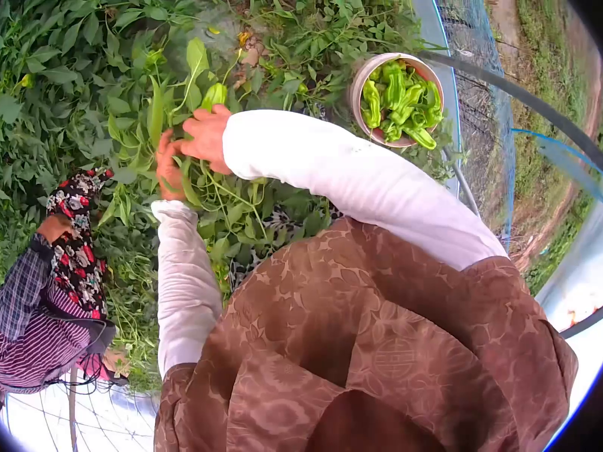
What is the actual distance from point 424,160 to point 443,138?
0.17 m

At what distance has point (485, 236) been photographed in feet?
0.50

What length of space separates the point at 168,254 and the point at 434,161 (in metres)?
1.14

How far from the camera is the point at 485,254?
0.483 ft

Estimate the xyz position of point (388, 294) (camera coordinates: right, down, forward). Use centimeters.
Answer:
(7.1, 5.6, 17.3)

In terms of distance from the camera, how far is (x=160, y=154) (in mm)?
342

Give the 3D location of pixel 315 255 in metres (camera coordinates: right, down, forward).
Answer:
(0.012, 0.026, 0.198)

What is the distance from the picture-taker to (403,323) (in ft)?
0.40

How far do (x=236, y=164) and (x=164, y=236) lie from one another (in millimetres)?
188

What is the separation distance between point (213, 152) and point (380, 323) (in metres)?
0.27

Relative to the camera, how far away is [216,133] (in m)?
0.27

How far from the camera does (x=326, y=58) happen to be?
2.445ft

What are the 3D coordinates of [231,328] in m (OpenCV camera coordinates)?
(-0.066, 0.101, 0.202)

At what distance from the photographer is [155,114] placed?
0.25m

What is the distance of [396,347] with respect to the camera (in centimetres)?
11.1

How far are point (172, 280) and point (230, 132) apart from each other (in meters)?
0.23

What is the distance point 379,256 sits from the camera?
201 mm

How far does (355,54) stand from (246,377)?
0.81 metres
